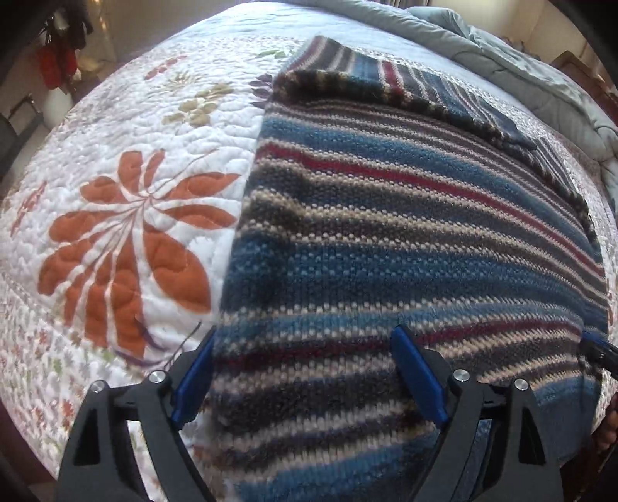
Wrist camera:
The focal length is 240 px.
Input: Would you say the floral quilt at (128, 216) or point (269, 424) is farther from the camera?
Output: floral quilt at (128, 216)
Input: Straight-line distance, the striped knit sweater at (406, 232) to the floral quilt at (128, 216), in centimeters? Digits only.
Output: 17.6
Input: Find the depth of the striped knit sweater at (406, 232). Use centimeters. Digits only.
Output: 13.1
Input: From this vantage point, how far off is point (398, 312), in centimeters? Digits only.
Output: 11.2
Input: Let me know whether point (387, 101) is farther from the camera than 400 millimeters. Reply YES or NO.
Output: NO
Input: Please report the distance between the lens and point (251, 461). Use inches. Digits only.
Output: 3.0
